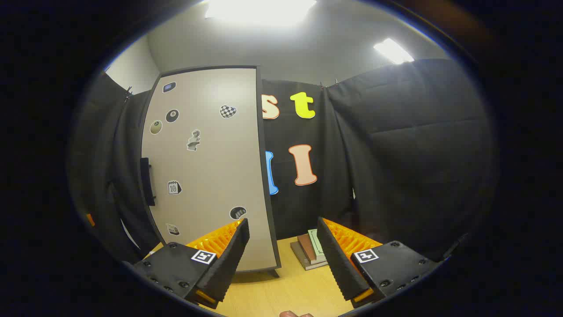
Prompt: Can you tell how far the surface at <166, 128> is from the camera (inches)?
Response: The surface at <166, 128> sits about 11 inches away.

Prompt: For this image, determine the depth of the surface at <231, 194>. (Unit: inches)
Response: 13 inches or so.

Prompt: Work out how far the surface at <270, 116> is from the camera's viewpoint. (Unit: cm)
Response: Maybe 110 centimeters.

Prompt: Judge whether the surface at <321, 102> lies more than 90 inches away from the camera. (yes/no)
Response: no

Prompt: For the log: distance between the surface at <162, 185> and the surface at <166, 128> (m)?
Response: That's roughly 0.18 meters.

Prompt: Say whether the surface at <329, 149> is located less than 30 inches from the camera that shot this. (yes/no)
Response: no

